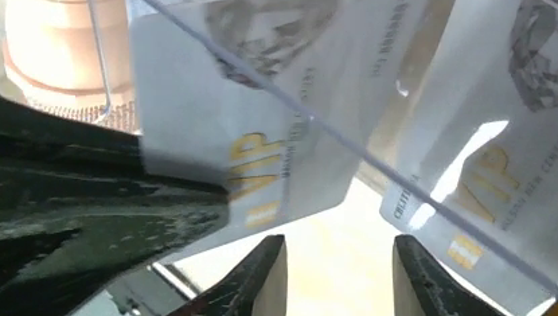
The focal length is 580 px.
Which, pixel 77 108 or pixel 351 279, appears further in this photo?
pixel 351 279

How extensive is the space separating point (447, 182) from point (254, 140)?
50 mm

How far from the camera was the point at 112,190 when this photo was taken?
0.107 metres

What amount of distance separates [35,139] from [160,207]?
0.081 feet

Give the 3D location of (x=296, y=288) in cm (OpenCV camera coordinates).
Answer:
(0.9, 5.9, 26.3)

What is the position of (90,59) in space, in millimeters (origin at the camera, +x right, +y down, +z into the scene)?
(-56, -29, 183)

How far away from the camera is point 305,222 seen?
0.224m

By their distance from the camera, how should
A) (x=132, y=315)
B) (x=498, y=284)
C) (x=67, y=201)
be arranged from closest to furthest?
(x=67, y=201) → (x=498, y=284) → (x=132, y=315)

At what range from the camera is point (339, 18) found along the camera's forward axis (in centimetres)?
11.1

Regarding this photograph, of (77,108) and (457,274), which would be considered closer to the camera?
(457,274)

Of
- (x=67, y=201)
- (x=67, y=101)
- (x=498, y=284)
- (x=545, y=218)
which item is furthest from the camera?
(x=67, y=101)

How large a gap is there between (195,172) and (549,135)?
0.242 feet

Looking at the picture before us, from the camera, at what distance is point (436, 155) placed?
0.139 metres

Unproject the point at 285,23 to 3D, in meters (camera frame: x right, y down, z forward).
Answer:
(0.002, -0.025, 0.108)

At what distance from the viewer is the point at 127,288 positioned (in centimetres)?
45.2

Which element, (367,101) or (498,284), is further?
(498,284)

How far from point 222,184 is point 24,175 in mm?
45

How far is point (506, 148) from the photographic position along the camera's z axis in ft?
0.402

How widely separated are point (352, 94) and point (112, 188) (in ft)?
0.172

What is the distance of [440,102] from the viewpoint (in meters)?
0.129

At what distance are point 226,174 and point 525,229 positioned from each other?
71mm

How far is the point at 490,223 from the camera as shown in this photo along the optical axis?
0.139m

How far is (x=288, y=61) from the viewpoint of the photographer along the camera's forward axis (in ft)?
0.369
